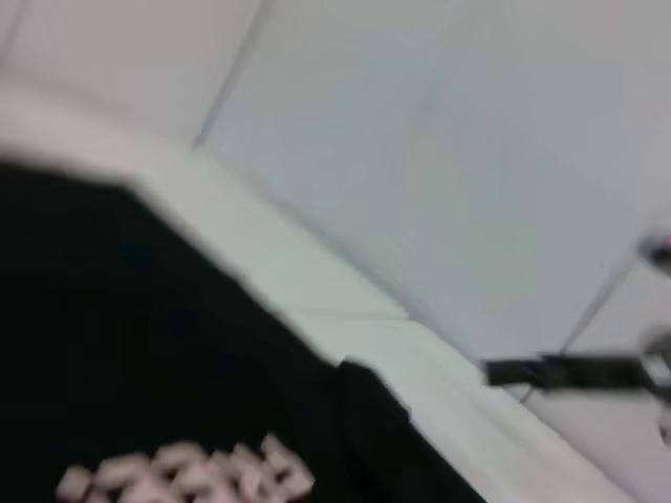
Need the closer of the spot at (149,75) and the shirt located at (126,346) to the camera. the shirt located at (126,346)
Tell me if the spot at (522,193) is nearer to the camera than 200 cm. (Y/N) Y
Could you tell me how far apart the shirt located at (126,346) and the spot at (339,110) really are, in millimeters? 702 mm
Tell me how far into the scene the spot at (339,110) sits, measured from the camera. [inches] 41.2 in
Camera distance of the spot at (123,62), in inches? 38.0 in
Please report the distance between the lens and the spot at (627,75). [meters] 0.844 m
